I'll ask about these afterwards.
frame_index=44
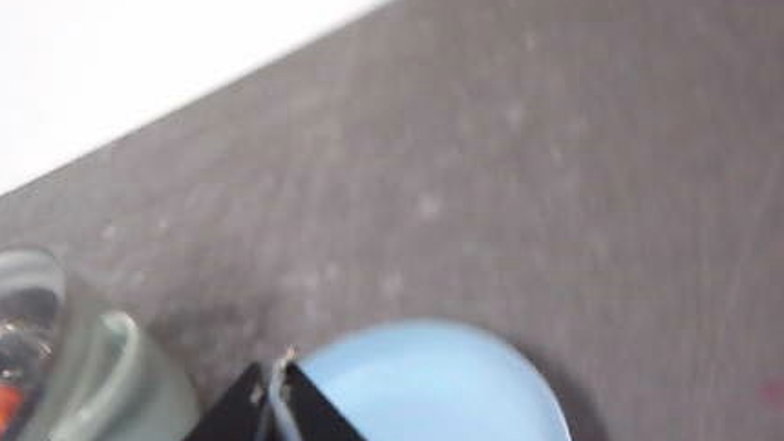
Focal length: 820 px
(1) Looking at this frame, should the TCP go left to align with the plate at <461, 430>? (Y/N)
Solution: N.
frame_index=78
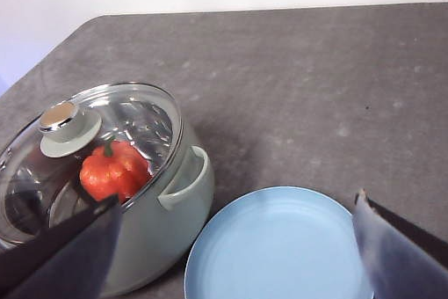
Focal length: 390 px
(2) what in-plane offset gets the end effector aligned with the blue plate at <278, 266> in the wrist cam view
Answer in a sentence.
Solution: Aiming the tool tip at the blue plate at <278, 266> without moving forward requires 4.4 centimetres to the right and 22.4 centimetres down.
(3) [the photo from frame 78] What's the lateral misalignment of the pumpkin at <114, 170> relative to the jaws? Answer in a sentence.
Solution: The left/right gap between the gripper fingers and the pumpkin at <114, 170> measures 14.5 centimetres to the left.
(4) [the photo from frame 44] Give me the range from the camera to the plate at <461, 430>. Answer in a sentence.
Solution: The plate at <461, 430> sits 39.3 centimetres from the camera.
